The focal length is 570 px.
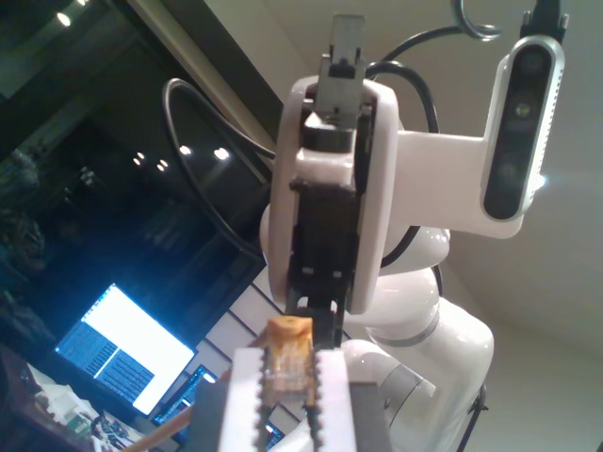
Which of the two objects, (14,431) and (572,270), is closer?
(14,431)

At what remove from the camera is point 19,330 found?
2.302 meters

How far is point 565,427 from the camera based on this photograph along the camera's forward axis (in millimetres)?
2790

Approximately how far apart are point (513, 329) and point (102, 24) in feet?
9.304

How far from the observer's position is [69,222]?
9.515ft

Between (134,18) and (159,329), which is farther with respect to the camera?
(134,18)

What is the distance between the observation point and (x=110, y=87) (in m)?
2.949

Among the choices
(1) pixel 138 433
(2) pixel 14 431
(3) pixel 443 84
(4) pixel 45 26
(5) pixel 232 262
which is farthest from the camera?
(5) pixel 232 262

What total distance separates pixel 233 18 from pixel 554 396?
241.0cm

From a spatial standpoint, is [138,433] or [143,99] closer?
[138,433]

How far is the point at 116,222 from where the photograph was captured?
2.992 meters

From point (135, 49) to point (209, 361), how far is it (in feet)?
5.444

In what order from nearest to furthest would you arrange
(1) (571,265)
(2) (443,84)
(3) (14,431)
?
(3) (14,431)
(2) (443,84)
(1) (571,265)

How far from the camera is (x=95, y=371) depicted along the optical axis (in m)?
1.890

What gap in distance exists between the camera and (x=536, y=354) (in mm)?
3228

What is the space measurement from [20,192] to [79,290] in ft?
1.810

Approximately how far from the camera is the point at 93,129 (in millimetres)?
2940

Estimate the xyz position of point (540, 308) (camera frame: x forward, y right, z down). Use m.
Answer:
(3.060, 1.256, 0.413)

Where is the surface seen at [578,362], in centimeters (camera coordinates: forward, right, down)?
(303.8, 144.8, 69.0)

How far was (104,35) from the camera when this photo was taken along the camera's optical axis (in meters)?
2.905

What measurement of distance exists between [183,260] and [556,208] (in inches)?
73.00

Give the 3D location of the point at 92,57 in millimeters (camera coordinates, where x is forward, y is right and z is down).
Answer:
(2897, -1049, -862)

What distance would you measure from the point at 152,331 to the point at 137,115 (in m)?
1.420
